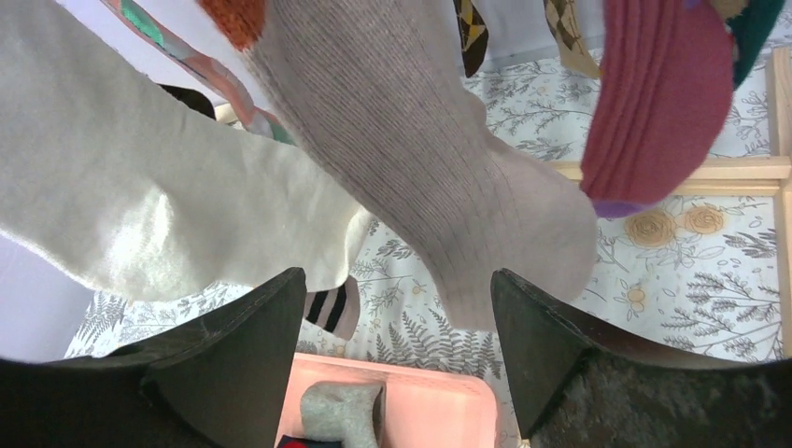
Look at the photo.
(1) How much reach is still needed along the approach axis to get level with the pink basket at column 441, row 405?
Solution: 3.1 cm
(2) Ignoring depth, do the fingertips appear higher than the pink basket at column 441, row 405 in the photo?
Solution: yes
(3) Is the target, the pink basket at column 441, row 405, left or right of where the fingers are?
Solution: right
